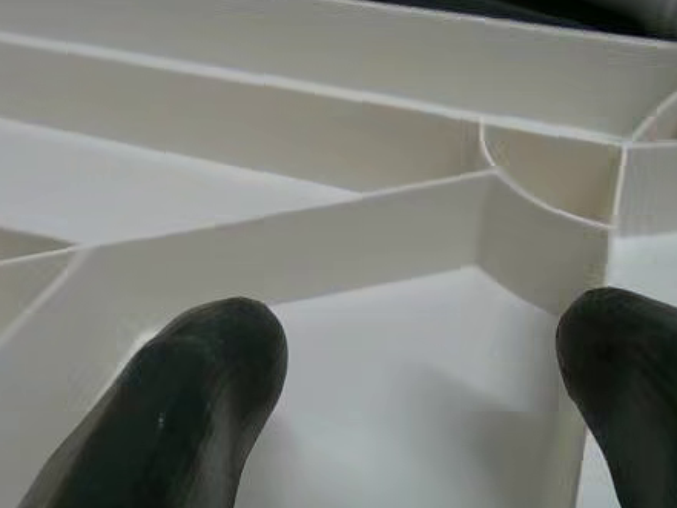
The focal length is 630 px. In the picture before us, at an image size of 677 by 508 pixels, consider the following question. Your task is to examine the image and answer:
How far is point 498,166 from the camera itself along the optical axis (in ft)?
0.55

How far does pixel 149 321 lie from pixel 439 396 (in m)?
0.08

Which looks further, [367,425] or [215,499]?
[367,425]

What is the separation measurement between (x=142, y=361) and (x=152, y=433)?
0.01 meters

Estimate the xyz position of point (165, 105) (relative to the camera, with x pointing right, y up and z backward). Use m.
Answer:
(-0.055, 0.047, -0.204)

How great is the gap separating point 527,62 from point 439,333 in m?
0.10

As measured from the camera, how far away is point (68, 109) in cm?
21.7

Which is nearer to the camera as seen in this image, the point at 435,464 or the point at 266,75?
the point at 435,464

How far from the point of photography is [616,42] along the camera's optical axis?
18.3cm

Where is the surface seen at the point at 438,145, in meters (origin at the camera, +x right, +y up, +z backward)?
(0.028, 0.031, -0.176)

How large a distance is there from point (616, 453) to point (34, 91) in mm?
214

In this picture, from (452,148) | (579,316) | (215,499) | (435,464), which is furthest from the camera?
(452,148)

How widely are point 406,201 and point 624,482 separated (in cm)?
8.8

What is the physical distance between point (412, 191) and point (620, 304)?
73mm

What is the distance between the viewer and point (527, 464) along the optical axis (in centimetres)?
12.2

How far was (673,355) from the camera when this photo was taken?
6.8 centimetres

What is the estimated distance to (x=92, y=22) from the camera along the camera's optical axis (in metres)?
0.24

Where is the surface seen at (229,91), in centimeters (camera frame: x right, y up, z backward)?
(-3.3, 4.9, -19.4)

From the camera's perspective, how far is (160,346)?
76 mm

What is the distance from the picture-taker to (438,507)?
117mm

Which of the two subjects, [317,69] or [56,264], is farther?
[317,69]

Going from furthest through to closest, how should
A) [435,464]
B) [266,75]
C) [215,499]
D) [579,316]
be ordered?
[266,75] → [435,464] → [579,316] → [215,499]

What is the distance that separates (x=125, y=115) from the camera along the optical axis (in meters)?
0.21
